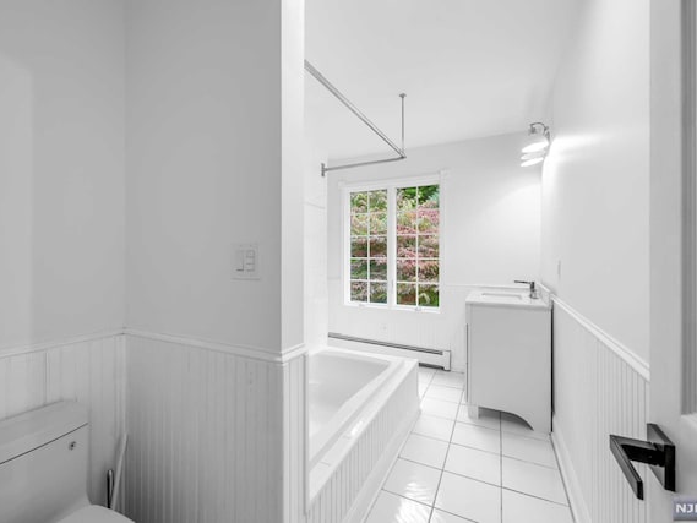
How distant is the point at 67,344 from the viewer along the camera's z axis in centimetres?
118

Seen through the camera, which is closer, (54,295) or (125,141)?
(54,295)

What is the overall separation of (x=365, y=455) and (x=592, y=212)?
163cm

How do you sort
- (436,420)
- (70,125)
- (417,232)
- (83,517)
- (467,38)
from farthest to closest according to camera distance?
(417,232) > (436,420) > (467,38) > (70,125) > (83,517)

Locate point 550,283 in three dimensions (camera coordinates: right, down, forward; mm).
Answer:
(1625, 178, 2585)

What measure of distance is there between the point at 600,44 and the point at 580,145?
0.46 metres

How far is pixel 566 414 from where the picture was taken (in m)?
1.97

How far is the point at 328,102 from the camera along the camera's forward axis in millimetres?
2673

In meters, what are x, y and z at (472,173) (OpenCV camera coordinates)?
(1.39, -1.00, 3.59)

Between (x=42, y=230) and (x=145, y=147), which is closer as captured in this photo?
(x=42, y=230)

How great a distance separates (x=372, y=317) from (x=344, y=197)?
1.66 meters

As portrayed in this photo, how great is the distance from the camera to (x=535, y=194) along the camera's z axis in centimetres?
332

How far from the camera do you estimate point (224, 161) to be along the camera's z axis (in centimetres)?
115

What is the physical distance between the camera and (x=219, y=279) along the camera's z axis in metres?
1.16

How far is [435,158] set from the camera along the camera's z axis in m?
3.78

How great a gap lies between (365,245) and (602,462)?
325 cm

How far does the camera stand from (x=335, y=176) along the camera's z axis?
4351 mm

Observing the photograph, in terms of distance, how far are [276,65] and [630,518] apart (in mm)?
1823

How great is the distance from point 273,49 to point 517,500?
8.01 feet

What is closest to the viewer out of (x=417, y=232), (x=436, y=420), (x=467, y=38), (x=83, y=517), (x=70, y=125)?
(x=83, y=517)

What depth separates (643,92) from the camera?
962 mm

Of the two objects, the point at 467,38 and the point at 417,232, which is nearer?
the point at 467,38

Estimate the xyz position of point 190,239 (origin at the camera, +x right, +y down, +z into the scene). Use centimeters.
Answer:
(-63, -9, 122)
